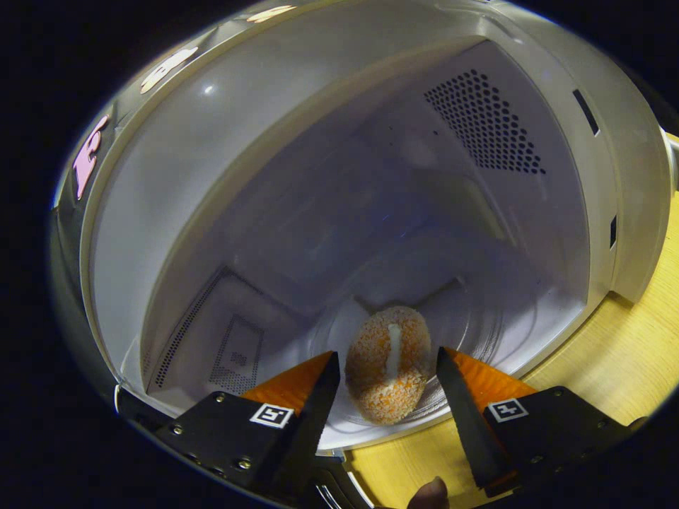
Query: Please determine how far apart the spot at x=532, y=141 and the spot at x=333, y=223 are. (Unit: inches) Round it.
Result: 9 in
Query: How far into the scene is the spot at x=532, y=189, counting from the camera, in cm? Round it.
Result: 8 cm
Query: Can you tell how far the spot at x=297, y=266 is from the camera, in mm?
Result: 284 mm
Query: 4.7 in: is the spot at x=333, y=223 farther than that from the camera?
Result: Yes
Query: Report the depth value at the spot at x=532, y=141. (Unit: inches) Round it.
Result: 2 in
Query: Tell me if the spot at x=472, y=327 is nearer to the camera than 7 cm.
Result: No
